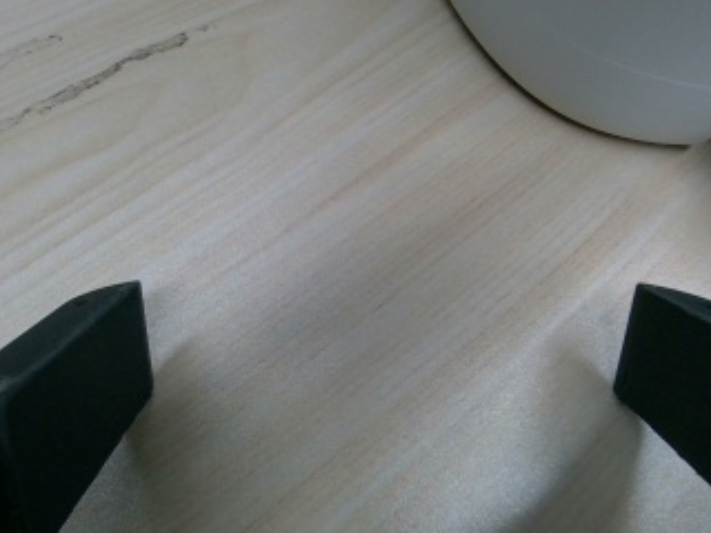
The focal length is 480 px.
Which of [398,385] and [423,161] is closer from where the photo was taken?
[398,385]

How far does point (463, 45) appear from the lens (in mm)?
143

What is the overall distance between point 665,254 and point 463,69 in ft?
0.236

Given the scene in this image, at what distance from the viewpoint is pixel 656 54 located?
4.05 inches

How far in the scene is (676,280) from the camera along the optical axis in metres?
0.111

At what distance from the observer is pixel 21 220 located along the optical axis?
0.114 metres

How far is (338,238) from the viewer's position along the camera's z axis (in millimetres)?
114

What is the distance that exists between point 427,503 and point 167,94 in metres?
0.121

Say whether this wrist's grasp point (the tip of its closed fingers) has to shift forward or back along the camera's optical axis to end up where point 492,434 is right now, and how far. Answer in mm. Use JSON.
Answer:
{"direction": "back", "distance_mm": 18}

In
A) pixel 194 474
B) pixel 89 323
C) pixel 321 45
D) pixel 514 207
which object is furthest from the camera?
pixel 321 45

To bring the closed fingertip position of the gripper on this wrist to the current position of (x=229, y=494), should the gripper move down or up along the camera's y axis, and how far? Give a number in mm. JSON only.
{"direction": "down", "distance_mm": 35}

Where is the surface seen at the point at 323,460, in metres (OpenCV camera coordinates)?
(-0.006, 0.037, 0.092)

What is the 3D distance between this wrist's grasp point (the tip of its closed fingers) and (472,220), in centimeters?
2.9

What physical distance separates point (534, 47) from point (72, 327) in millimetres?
118

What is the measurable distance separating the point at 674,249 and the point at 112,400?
0.122 m

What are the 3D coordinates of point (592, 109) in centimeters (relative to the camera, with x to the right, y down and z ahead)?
(5.9, -3.9, 12.1)

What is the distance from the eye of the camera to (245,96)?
133 millimetres

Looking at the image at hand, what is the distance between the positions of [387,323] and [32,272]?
82 mm

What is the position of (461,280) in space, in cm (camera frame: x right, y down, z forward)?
(2.4, 0.3, 11.0)

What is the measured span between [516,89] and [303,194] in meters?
0.068

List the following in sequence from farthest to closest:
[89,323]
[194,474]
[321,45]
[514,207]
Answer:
[321,45], [514,207], [194,474], [89,323]

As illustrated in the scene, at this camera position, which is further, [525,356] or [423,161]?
[423,161]

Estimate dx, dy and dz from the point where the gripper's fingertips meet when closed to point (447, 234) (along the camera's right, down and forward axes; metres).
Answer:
(0.016, -0.015, 0.001)

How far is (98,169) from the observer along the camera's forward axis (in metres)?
0.121

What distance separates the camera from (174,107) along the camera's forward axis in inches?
5.13

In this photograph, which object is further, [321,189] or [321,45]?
[321,45]

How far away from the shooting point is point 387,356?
102 millimetres
